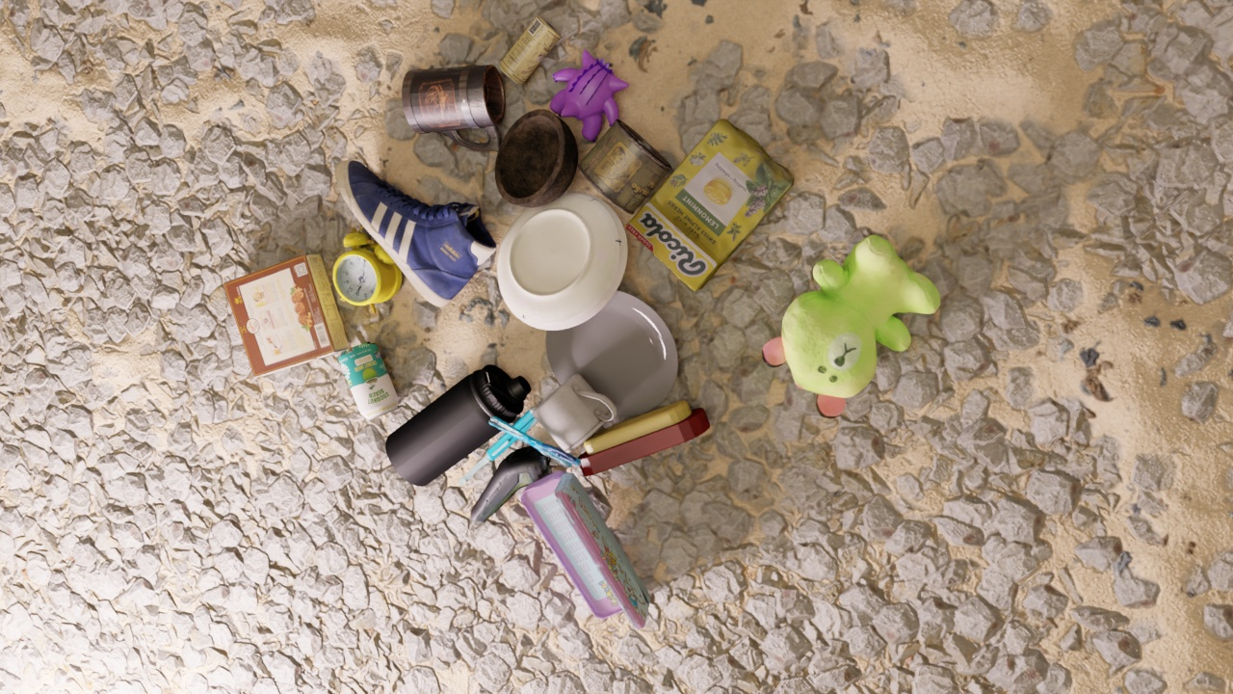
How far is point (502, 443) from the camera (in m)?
1.20
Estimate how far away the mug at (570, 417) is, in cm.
111.5
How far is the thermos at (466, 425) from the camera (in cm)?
117.5
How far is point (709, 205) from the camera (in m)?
1.04
